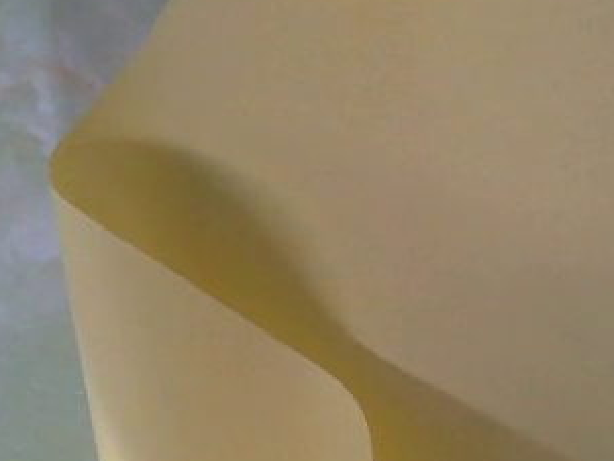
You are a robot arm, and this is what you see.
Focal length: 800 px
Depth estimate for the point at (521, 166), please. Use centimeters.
Roughly 9.9 centimeters.
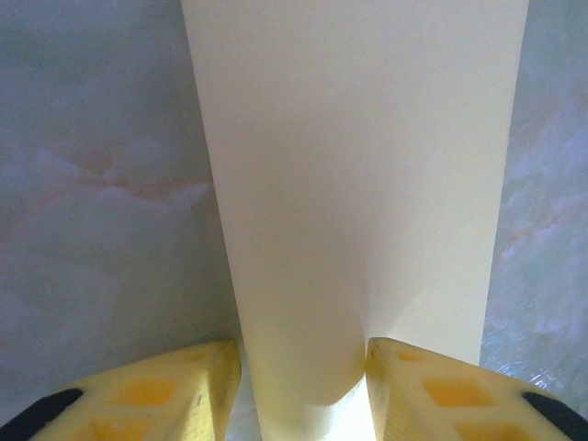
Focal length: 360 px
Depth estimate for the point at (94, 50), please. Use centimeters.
Roughly 6.1 centimeters.
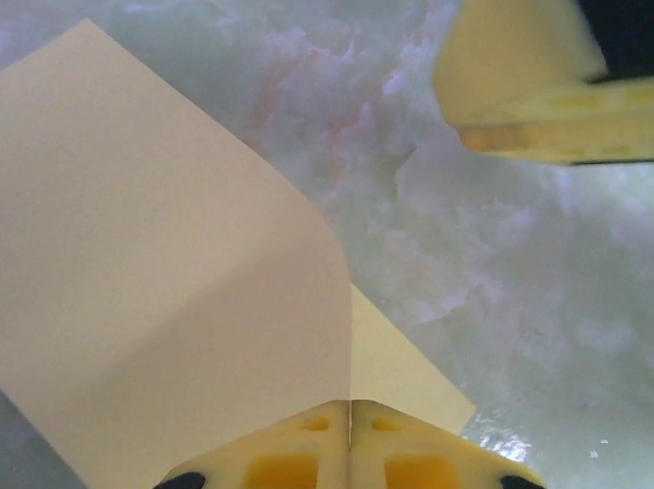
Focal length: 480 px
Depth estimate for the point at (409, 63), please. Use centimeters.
Roughly 21.4 centimeters.
